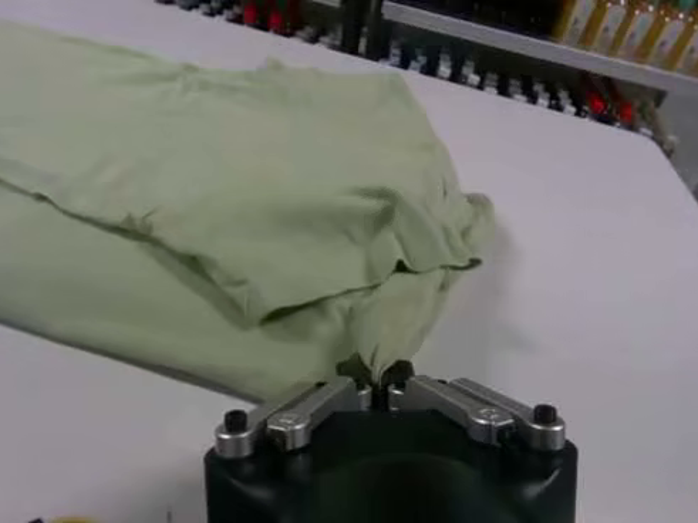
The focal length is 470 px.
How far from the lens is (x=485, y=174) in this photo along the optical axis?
1.402ft

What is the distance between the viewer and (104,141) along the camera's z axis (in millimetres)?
346

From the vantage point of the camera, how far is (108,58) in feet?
1.49

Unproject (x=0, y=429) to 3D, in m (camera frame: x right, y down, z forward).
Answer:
(-0.140, 0.068, 0.192)

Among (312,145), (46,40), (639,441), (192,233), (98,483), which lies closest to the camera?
(98,483)

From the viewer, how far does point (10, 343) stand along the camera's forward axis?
22.2cm

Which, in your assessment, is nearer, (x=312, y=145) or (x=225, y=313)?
(x=225, y=313)

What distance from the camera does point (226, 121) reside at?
40.2 centimetres

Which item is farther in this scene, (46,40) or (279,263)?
(46,40)

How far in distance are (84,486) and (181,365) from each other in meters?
0.06

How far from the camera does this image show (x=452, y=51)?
138.7cm

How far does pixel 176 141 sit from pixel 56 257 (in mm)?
142

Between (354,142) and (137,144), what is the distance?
0.17 meters

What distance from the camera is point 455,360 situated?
25.9 cm

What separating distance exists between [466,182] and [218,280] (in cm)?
24.3

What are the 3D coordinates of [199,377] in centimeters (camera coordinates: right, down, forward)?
(-7.6, 5.9, 24.3)

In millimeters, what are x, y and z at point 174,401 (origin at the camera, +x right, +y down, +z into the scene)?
(-79, 63, 213)

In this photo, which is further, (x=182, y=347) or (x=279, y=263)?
(x=279, y=263)

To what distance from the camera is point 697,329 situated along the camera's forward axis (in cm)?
31.5

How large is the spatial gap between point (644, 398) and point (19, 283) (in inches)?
13.44

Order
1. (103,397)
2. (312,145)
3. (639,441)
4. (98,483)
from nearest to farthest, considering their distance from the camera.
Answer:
(98,483), (103,397), (639,441), (312,145)

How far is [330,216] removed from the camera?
29.8cm

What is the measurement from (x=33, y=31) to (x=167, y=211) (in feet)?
1.07
